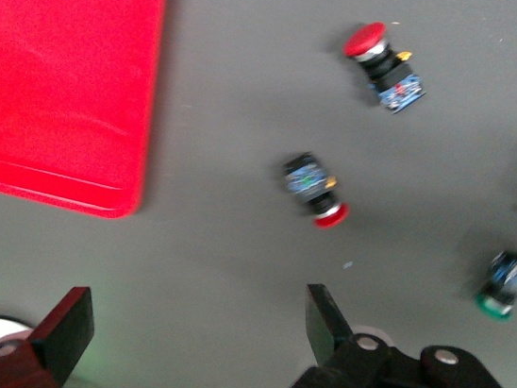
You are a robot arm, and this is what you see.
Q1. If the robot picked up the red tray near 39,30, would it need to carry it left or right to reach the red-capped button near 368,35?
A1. right

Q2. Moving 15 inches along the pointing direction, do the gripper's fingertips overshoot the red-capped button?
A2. yes

